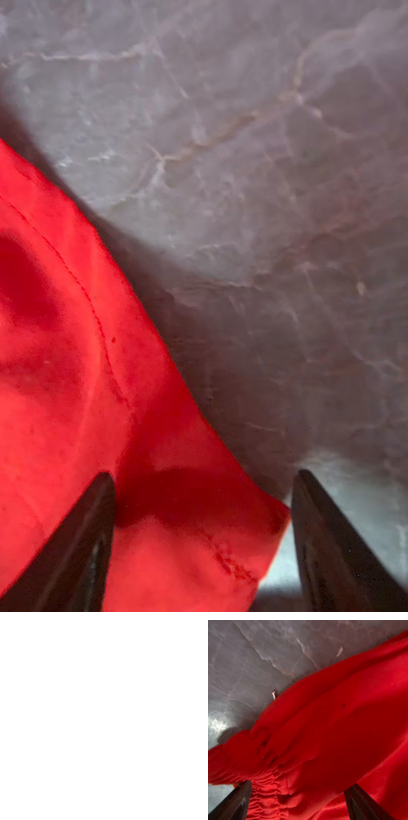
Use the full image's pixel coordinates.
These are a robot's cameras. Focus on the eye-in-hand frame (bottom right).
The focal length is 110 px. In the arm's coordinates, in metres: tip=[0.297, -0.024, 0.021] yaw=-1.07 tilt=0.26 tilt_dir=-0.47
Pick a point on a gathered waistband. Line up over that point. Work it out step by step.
Gathered waistband: at (264, 793)
Where the gripper would land: (296, 784)
Offset right in the image ≈ -0.025 m
Offset up in the image ≈ 0.001 m
Image right, in the arm's axes = (cos(yaw), sin(yaw)) = (cos(-1.07), sin(-1.07)) = (0.480, -0.877)
Image up, in the arm's axes = (-sin(yaw), cos(yaw)) = (0.877, 0.480)
Move = offset right × image right + offset up × image up = -0.025 × (0.480, -0.877) + 0.001 × (0.877, 0.480) = (-0.011, 0.022) m
Target = tip + move = (0.297, -0.024) + (-0.011, 0.022) = (0.286, -0.002) m
Distance to move = √((-0.011)² + 0.022²) = 0.025 m
Lined up before the move (within 0.02 m)? 0.025 ≥ 0.02, so no
